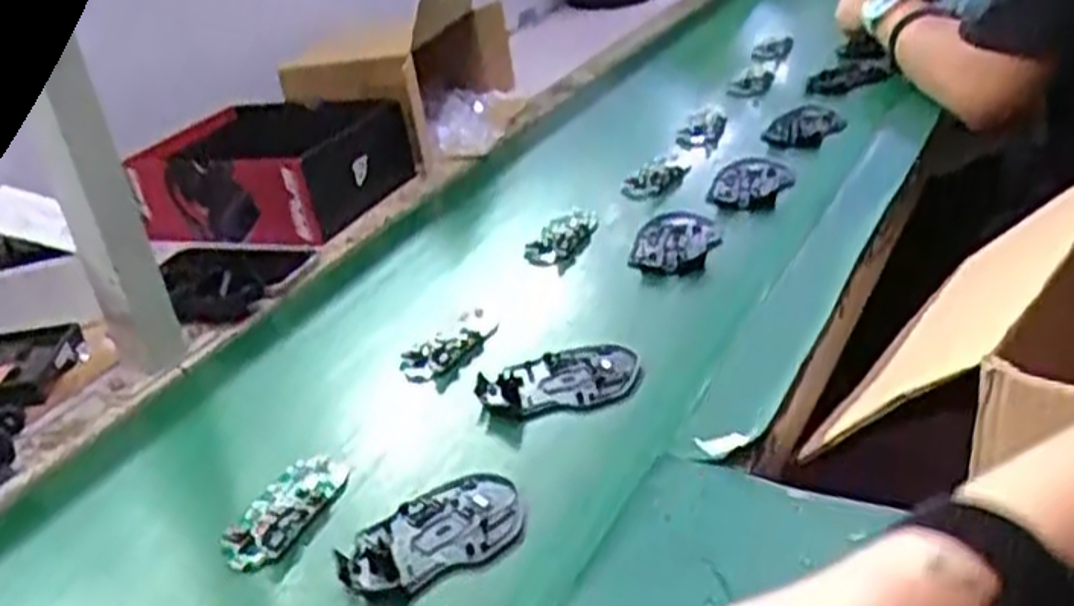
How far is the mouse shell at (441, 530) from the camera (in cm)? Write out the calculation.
Edges: (341, 583), (519, 497)
Physical size ~ 11.7 cm
Size in pixels = sqrt((519 - 341)**2 + (583 - 497)**2) = 198 px
Focal length ~ 1030 px
Depth = focal length * physical size / size in pixels = 1030 * 11.7 / 198 = 60.9 cm
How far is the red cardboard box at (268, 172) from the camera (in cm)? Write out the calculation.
Edges: (128, 179), (416, 170)
Physical size ~ 31.3 cm
Size in pixels = sqrt((416 - 128)**2 + (179 - 170)**2) = 288 px
Depth = focal length * physical size / size in pixels = 1030 * 31.3 / 288 = 111.9 cm
